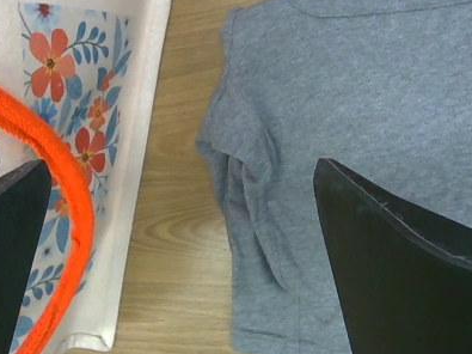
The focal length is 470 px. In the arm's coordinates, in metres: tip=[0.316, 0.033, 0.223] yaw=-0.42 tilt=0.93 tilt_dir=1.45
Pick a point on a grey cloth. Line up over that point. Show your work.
Grey cloth: at (410, 117)
Where the gripper would land: (289, 136)
Gap right in the picture ≈ 0.076 m
Gap up in the picture ≈ 0.013 m
Picture right, in the arm's axes = (cos(yaw), sin(yaw)) = (cos(-0.42), sin(-0.42)) = (0.913, -0.408)
Picture up, in the arm's axes = (-sin(yaw), cos(yaw)) = (0.408, 0.913)
Move = gap right * picture right + gap up * picture up = 0.076 * (0.913, -0.408) + 0.013 * (0.408, 0.913) = (0.075, -0.019) m
Target = tip + move = (0.316, 0.033) + (0.075, -0.019) = (0.391, 0.014) m
Distance to move = sqrt(0.075^2 + (-0.019)^2) = 0.077 m
Lined up before moving (within 0.02 m)? 0.077 >= 0.02, so no
